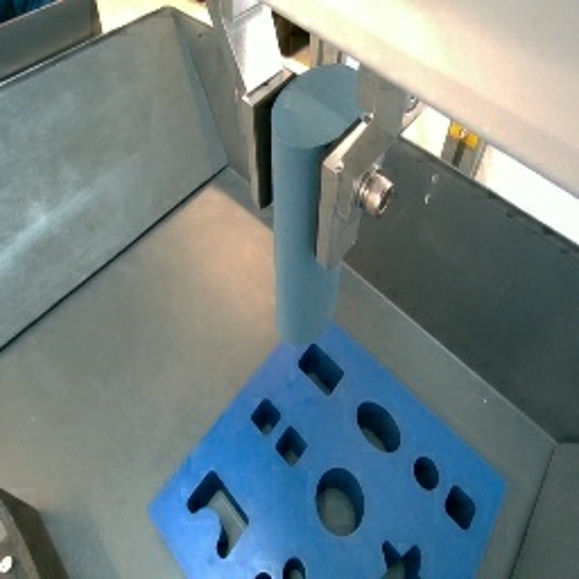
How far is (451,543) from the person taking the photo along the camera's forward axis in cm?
29.1

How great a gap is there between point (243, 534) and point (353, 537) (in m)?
0.09

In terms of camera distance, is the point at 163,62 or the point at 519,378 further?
the point at 163,62

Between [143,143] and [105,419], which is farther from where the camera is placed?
[143,143]

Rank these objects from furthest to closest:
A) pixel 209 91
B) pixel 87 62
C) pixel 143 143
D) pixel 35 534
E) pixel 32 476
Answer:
pixel 209 91 > pixel 143 143 > pixel 87 62 > pixel 32 476 > pixel 35 534

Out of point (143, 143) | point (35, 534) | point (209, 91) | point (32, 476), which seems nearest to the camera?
point (35, 534)

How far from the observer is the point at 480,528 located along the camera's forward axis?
0.973 feet

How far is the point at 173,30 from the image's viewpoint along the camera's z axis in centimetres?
52.3

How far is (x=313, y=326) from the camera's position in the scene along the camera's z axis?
18.5cm

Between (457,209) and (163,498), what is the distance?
358 mm

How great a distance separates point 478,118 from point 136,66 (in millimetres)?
536

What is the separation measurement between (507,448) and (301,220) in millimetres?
371

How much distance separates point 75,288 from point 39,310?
46 millimetres

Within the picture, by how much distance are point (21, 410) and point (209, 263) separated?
0.833 feet

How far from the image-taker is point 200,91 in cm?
55.5

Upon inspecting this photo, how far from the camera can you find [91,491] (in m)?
0.36

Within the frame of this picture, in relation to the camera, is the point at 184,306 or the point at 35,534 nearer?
the point at 35,534

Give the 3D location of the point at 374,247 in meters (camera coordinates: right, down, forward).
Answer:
(0.119, -0.041, 0.460)

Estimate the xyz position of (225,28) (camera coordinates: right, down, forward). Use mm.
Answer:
(-19, -63, 112)

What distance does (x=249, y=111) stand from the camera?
12.4 centimetres

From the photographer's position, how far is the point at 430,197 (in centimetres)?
38.7

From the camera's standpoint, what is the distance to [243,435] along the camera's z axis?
0.33 meters

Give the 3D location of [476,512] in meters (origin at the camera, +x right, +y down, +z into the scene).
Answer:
(0.167, 0.145, 0.302)
